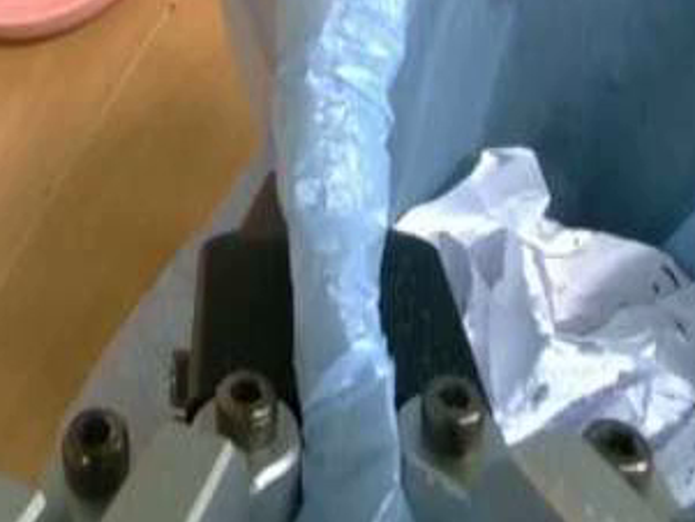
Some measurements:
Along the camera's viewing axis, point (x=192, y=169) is 0.45m out.
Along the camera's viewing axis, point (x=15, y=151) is 0.44m out.
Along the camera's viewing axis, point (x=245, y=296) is 0.11m out.
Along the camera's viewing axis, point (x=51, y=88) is 0.45m out.
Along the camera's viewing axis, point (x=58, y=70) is 0.46m out.
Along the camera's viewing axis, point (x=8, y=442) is 0.39m out.
